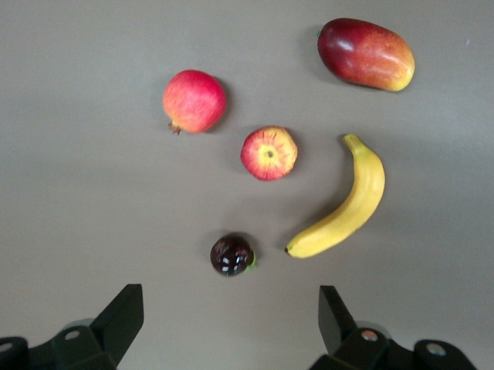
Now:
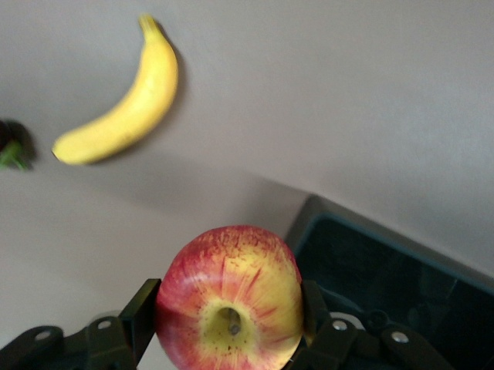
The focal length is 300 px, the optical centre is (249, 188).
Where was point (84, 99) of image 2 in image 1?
[297, 203]
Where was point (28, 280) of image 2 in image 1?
[257, 350]
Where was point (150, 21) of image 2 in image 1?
[356, 140]
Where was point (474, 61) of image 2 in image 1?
out of view
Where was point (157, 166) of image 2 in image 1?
[363, 242]
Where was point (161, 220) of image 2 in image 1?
[370, 282]
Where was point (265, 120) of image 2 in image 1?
[452, 191]
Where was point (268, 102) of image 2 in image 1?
[453, 176]
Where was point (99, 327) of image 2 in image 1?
on the gripper
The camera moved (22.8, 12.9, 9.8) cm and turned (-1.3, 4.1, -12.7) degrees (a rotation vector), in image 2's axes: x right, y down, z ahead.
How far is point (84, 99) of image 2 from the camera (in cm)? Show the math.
In image 1: (297, 203)
Lens distortion: small
Without the rotation = (297, 203) rotated by (1.3, -4.1, 12.7) degrees = (272, 204)
Shift in x = 272 - 84 = 188 px
Pixels from centre = 272 - 249 = 23 px
Depth = (focal length * move right - pixels from centre * move ahead) / shift = (300 * 22.8 - 23 * 9.8) / 188 = (6840 - 225.4) / 188 = 6614.6 / 188 = 35.2 cm
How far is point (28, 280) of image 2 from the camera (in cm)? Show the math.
In image 1: (257, 350)
Lens distortion: small
Without the rotation = (257, 350) rotated by (1.3, -4.1, 12.7) degrees = (201, 338)
Shift in x = 201 - 28 = 173 px
Pixels from centre = 201 - 249 = -48 px
Depth = (focal length * move right - pixels from centre * move ahead) / shift = (300 * 22.8 - (-48) * 9.8) / 173 = (6840 - (-470.4)) / 173 = 7310.4 / 173 = 42.3 cm
